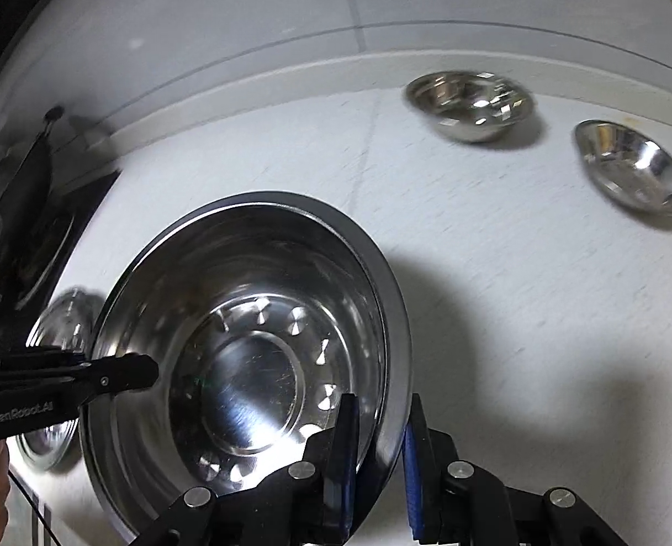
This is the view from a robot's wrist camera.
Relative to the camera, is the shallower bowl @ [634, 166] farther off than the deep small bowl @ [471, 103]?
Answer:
No
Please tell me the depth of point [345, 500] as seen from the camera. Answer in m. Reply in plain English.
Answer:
The camera is separated from point [345, 500] by 0.068 m.
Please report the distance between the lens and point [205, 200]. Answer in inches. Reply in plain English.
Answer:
The distance from the camera to point [205, 200] is 14.3 in.
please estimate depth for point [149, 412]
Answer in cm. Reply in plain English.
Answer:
From the lens, point [149, 412] is about 17.5 cm away.
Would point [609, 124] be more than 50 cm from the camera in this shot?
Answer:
No
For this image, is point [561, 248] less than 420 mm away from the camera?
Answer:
Yes
